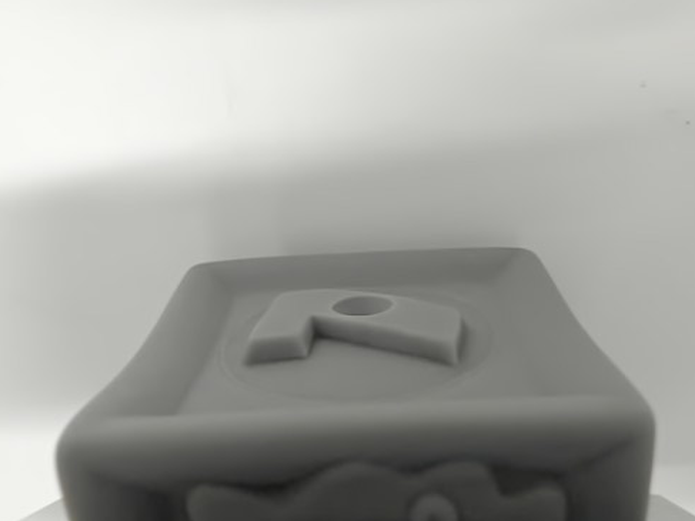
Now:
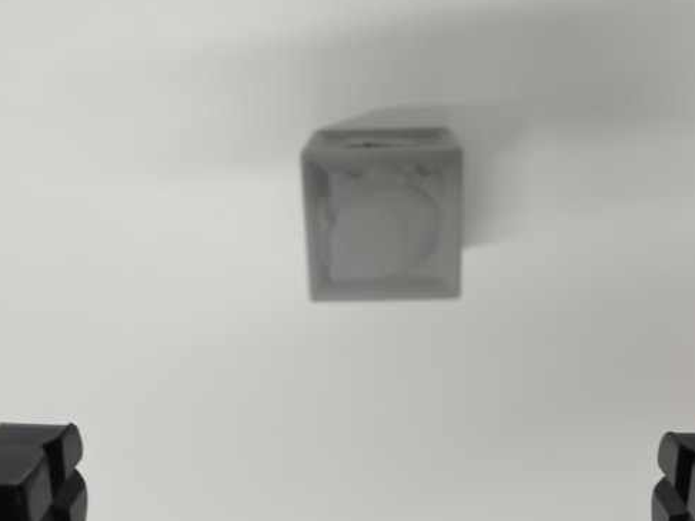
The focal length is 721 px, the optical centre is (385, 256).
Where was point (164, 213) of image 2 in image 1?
out of view
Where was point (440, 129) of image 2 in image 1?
[508, 238]
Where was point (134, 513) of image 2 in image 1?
out of view
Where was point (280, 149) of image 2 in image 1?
[131, 284]
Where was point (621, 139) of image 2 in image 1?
out of view
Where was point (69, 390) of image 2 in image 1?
out of view
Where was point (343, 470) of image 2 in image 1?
out of view
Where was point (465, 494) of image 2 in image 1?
out of view
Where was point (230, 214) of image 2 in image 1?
[27, 425]
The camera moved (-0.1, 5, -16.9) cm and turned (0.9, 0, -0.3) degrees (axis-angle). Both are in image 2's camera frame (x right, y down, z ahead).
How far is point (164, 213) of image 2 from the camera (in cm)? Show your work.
In image 1: out of view, so can't triangulate
Estimated depth ≈ 30.3 cm
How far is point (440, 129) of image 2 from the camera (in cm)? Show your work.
In image 1: (508, 238)
Lens distortion: small
Without the rotation = (508, 238) rotated by (-0.9, 0, 0.3) degrees = (508, 250)
Disparity in y = 250 - 129 = 121 px
Pixels from centre = 250 - 256 = -6 px
Depth = (focal length · move down - pixels from centre · move ahead) / disparity = (721 · 5 - (-6) · (-16.9)) / 121 = (3605 - 101.4) / 121 = 3503.6 / 121 = 29.0 cm
